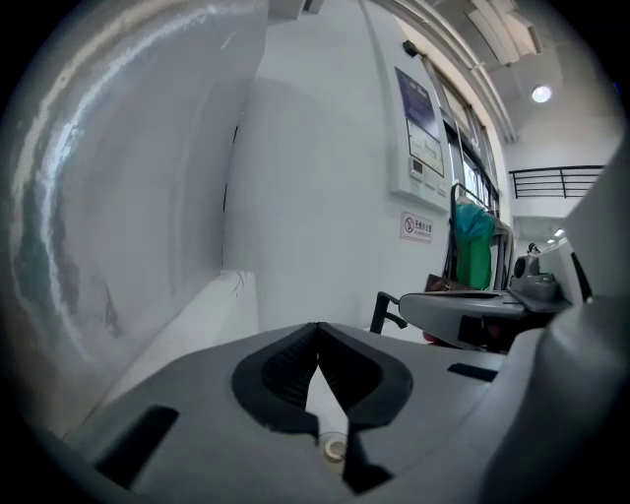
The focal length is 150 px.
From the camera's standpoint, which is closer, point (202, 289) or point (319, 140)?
point (202, 289)

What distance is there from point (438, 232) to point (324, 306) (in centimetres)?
69.7

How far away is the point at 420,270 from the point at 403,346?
0.727 metres

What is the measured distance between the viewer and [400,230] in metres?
0.554

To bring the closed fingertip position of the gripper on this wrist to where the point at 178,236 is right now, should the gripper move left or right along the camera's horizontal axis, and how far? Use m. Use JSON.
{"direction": "left", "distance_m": 0.169}

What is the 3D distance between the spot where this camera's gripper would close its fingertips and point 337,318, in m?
0.435

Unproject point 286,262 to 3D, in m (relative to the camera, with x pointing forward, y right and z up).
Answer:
(0.420, -0.079, -0.032)

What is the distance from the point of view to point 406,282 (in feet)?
1.952

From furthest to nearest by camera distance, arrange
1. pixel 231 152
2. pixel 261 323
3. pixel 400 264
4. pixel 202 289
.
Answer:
pixel 400 264, pixel 261 323, pixel 231 152, pixel 202 289

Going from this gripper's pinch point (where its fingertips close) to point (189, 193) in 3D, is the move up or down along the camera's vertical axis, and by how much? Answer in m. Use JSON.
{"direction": "up", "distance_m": 0.128}

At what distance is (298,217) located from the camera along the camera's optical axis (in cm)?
41.7

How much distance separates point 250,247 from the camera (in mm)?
381

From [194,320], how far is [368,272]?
1.677 feet

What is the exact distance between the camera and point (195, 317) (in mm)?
138

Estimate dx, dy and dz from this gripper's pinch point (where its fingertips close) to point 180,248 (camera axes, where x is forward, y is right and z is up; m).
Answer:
(0.037, -0.172, 0.057)

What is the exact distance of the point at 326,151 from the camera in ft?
1.383

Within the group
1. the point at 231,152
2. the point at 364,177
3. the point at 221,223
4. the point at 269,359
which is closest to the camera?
the point at 269,359

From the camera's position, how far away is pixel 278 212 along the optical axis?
39.7 centimetres

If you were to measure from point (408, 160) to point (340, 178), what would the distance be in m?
0.332

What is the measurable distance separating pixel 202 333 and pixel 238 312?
115 millimetres

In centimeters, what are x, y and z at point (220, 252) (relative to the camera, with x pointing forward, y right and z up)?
(30.5, -21.1, -0.3)

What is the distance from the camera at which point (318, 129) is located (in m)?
0.404

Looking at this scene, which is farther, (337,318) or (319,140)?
(337,318)

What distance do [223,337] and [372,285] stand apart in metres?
0.506

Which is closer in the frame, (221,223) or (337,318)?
(221,223)

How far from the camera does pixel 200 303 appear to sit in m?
0.170

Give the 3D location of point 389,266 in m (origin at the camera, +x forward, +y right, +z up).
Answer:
(0.552, 0.296, -0.060)
